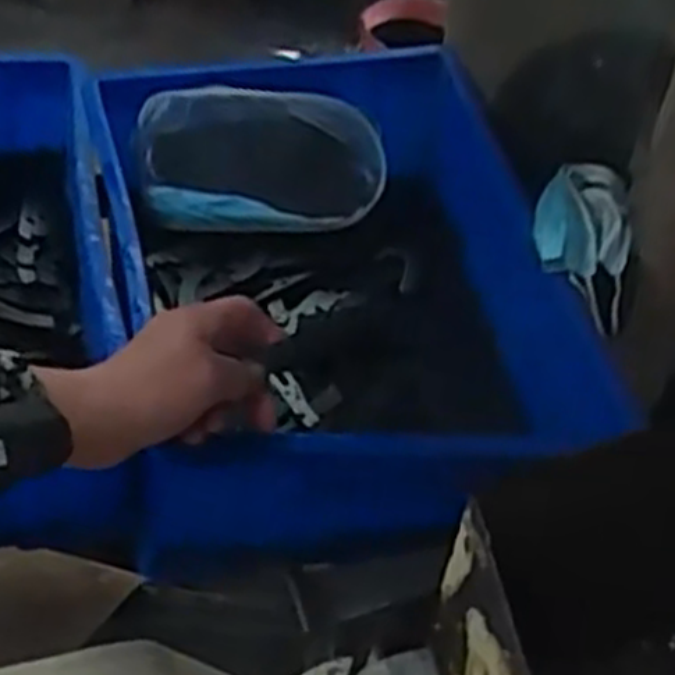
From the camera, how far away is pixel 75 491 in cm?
62.6

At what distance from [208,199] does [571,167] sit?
277mm

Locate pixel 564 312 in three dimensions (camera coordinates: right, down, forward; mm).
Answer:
(151, -16, 726)

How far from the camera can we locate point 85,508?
2.089 ft

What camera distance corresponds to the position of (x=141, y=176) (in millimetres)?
834

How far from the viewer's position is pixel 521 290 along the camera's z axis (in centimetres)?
75.8

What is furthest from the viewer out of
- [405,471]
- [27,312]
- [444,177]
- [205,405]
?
[444,177]

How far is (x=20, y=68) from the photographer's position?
0.845 m

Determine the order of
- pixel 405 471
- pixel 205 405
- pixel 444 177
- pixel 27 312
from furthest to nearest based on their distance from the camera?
pixel 444 177 > pixel 27 312 > pixel 405 471 > pixel 205 405

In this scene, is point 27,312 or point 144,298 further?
point 27,312

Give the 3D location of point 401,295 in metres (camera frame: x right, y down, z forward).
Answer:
(0.048, -0.032, 0.819)

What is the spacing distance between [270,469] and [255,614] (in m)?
0.579

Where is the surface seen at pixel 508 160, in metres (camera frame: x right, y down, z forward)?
(0.124, -0.129, 0.797)

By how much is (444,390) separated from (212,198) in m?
0.238

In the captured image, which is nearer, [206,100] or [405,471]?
[405,471]

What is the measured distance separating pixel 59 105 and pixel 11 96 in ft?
0.125

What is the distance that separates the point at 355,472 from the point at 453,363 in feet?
0.643

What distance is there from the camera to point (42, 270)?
78.6cm

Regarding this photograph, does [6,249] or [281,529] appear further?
[6,249]

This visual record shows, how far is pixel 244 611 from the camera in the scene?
1143 mm

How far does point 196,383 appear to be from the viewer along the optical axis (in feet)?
1.686

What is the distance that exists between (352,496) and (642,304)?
0.200 metres

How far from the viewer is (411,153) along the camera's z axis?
2.860 feet
